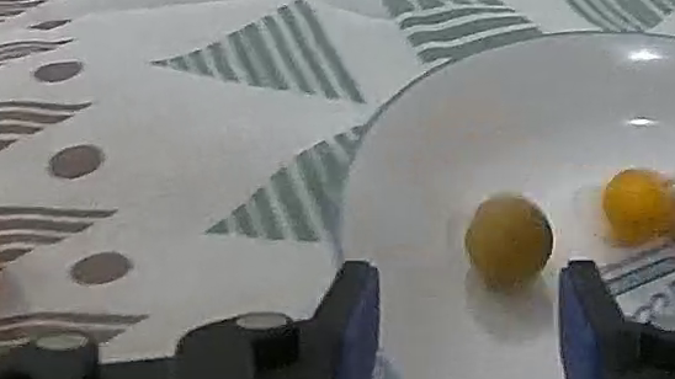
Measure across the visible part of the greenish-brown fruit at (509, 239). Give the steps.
Real size ≈ 2.8 cm
Edge pixels: (487, 288), (527, 200)
Size in the image = √((527 − 487)² + (288 − 200)²) = 97 px
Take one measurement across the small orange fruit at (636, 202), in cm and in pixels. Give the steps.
Real size ≈ 2.4 cm
Edge pixels: (622, 170), (652, 239)
Size in the image = √((652 − 622)² + (239 − 170)²) = 75 px
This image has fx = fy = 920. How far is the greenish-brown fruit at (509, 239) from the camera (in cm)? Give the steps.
Distance = focal length × real size / size in the image = 920 × 2.8 / 97 = 26.6 cm
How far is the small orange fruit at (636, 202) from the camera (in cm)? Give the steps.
Distance = focal length × real size / size in the image = 920 × 2.4 / 75 = 29.4 cm
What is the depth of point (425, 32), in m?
0.377
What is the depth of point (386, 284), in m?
0.222
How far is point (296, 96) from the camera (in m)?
0.331
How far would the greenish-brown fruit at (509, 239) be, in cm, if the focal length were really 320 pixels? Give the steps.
Distance = focal length × real size / size in the image = 320 × 2.8 / 97 = 9.2 cm
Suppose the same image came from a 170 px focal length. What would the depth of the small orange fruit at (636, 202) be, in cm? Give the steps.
Distance = focal length × real size / size in the image = 170 × 2.4 / 75 = 5.4 cm
